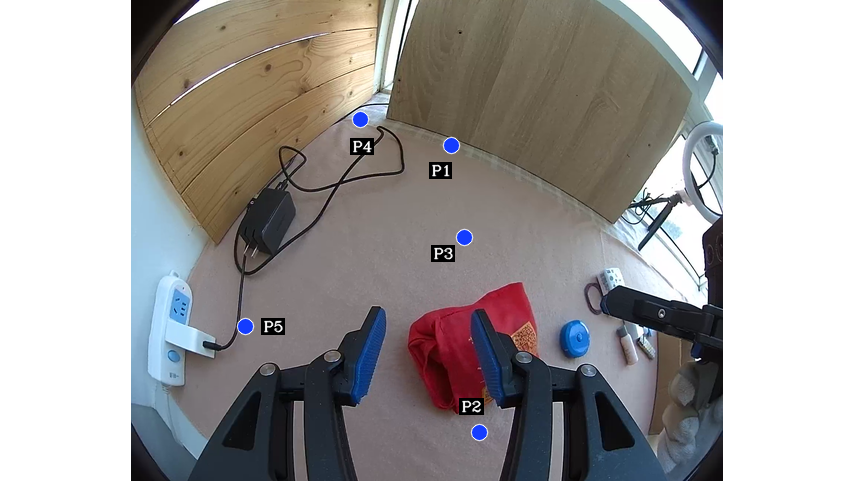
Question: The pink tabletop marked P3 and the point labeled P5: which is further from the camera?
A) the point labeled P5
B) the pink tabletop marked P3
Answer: B)

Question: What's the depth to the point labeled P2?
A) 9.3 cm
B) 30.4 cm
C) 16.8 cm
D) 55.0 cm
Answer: C)

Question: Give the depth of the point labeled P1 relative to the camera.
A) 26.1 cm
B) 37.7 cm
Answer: B)

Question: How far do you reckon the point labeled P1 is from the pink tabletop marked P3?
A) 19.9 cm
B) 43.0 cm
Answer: A)

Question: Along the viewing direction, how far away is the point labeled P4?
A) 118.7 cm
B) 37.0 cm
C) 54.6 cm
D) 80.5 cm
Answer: B)

